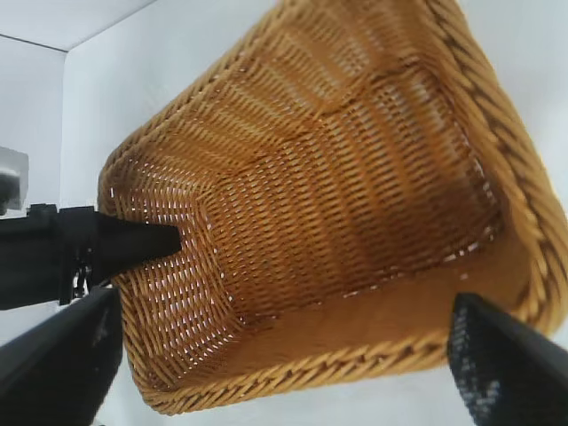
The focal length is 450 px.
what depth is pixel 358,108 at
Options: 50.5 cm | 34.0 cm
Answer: 34.0 cm
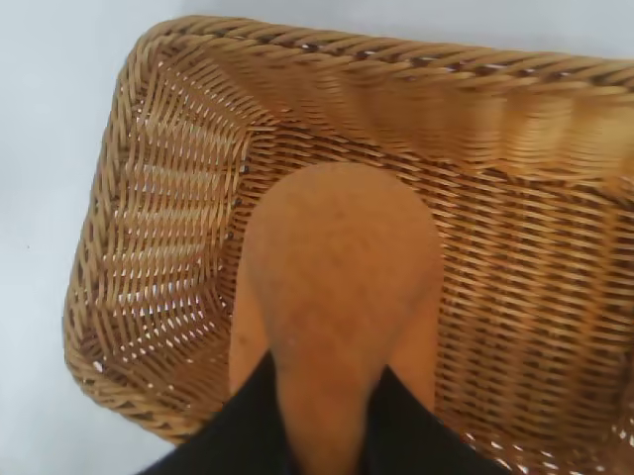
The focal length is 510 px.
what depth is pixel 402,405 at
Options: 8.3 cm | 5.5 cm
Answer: 8.3 cm
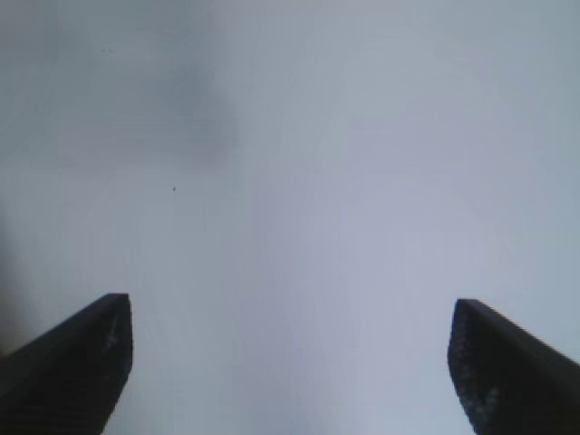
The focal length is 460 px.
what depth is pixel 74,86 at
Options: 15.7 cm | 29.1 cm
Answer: 29.1 cm
